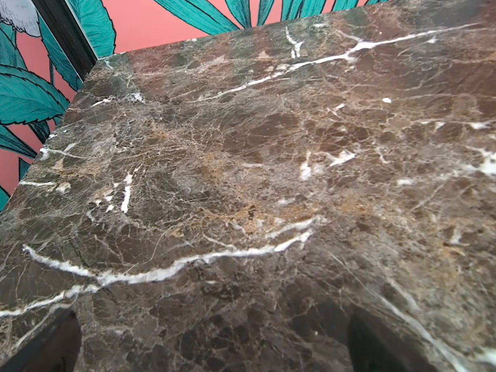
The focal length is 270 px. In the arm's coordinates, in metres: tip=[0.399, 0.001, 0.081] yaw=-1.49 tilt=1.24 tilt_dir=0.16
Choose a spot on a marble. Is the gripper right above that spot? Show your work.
Marble: at (272, 177)
Where the gripper would land: (240, 366)
Gap right in the image ≈ 0.036 m
Gap up in the image ≈ 0.112 m
Image right, in the arm's axes = (cos(yaw), sin(yaw)) = (cos(-1.49), sin(-1.49)) = (0.081, -0.997)
Image up, in the arm's axes = (-sin(yaw), cos(yaw)) = (0.997, 0.081)
Move = gap right × image right + gap up × image up = 0.036 × (0.081, -0.997) + 0.112 × (0.997, 0.081) = (0.115, -0.027) m
Goal = tip + move = (0.399, 0.001) + (0.115, -0.027) = (0.514, -0.026) m
Distance to move = √(0.115² + (-0.027)²) = 0.118 m
Lined up (within 0.02 m)? 0.118 ≥ 0.02, so no
